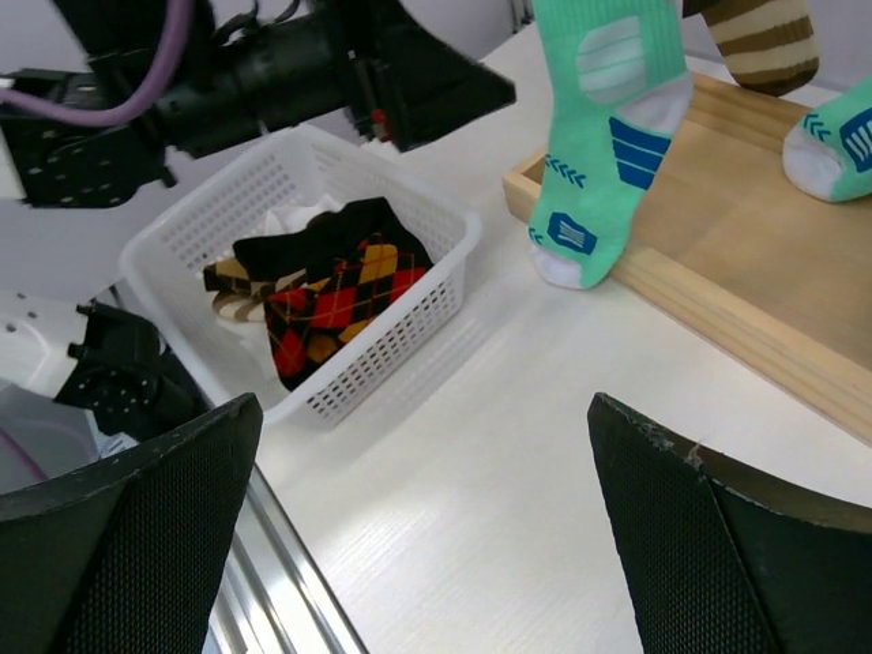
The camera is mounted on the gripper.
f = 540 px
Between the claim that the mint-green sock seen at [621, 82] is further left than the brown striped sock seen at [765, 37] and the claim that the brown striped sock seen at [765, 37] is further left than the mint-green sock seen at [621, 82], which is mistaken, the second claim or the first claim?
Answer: the second claim
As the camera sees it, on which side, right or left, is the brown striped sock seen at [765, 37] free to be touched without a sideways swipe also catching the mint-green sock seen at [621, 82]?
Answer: right
